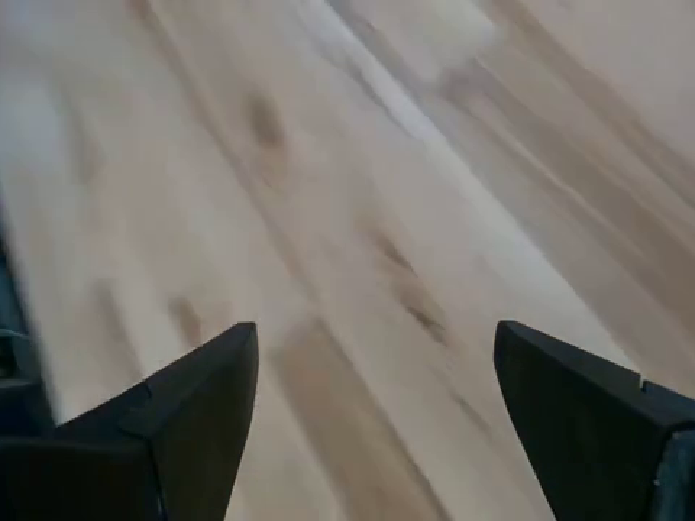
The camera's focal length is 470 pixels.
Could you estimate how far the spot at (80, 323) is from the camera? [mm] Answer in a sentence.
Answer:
The spot at (80, 323) has a depth from the camera of 323 millimeters.
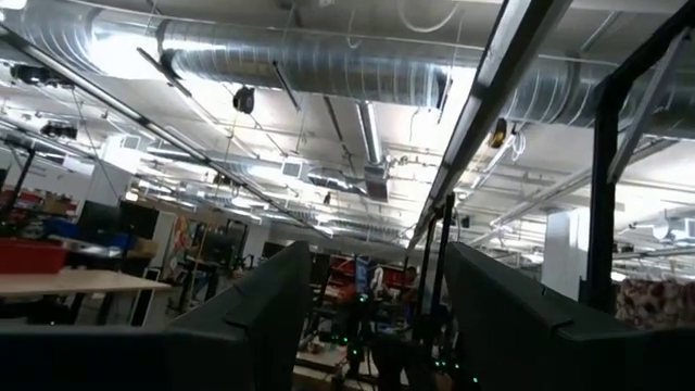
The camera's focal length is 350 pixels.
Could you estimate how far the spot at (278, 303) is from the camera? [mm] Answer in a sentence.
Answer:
The spot at (278, 303) has a depth from the camera of 69 millimeters.
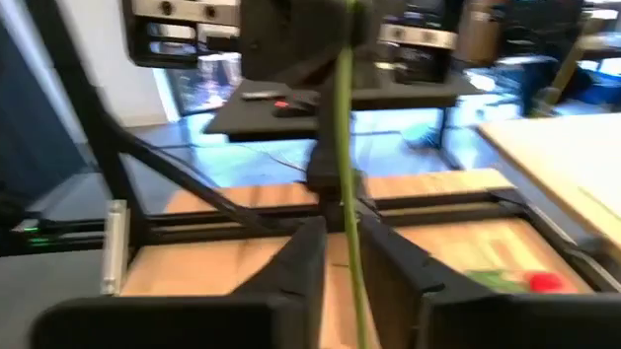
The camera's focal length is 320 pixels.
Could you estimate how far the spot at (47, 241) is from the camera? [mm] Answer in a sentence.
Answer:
The spot at (47, 241) has a depth from the camera of 607 millimeters.
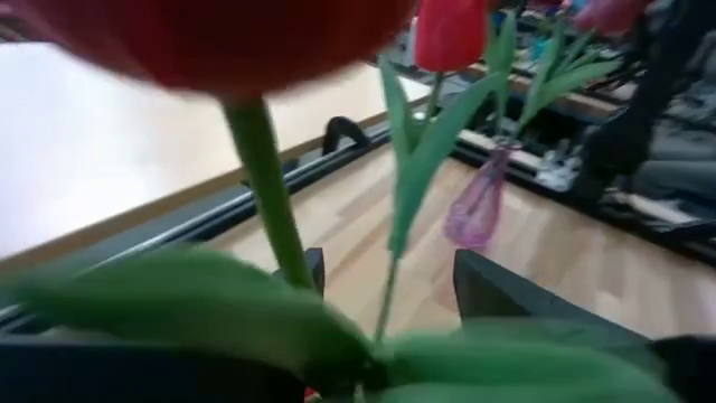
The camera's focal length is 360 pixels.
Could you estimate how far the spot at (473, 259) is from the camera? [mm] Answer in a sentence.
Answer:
The spot at (473, 259) has a depth from the camera of 96 millimeters.
